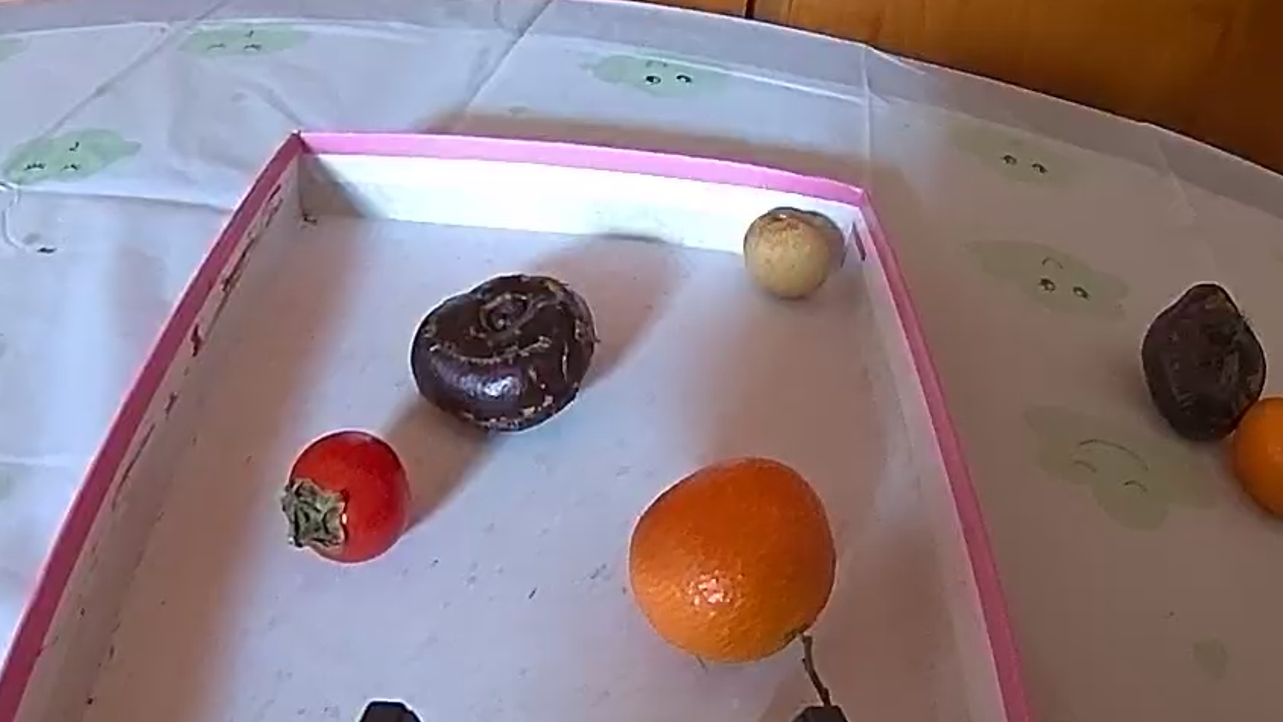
Between the small pale round fruit at (788, 253) and the orange at (738, 547), the bigger one in real life is the orange.
Carrying the dark wrinkled fruit at (1201, 362) to the small pale round fruit at (788, 253) means a horizontal move to the left in the frame.
The orange at (738, 547), when compared with the dark wrinkled fruit at (1201, 362) in the photo, sits on the left.
the depth move for the orange at (738, 547) to reach the small pale round fruit at (788, 253), relative to the camera, is farther
Pushing the dark wrinkled fruit at (1201, 362) to the orange at (738, 547) moves it, in depth from the camera, closer
